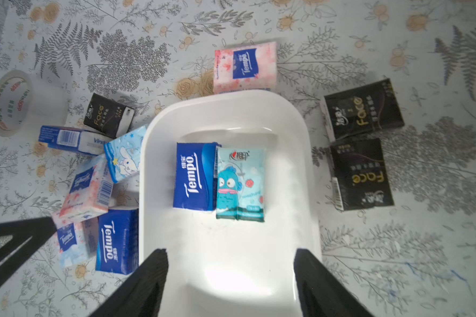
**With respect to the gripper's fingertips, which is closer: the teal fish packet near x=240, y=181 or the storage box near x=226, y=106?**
teal fish packet

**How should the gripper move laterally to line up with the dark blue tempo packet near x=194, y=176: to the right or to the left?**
left

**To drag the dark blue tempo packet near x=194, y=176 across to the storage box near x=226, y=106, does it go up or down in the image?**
up

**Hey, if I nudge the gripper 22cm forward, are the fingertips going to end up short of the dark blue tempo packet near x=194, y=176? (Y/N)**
N

